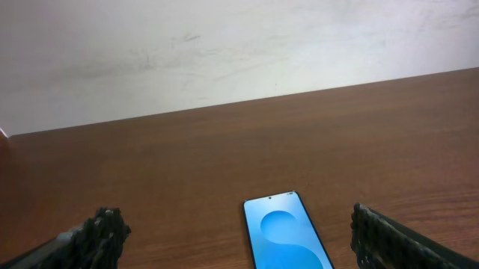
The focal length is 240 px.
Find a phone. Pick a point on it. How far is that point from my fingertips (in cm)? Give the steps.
Where the fingertips would meet: at (237, 220), depth ≈ 9.5 cm
Phone: at (285, 241), depth ≈ 26.5 cm
Ahead = object depth - fingertip depth = 26.5 - 9.5 = 17.0 cm
Right of the fingertips ≈ 5.1 cm
Down from the fingertips ≈ 8.3 cm
Total distance = √(ahead² + right² + down²) = √(17.0² + 5.1² + 8.3²) = 19.6 cm
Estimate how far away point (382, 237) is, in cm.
7.7
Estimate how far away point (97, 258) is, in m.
0.08
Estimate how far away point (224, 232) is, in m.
0.29
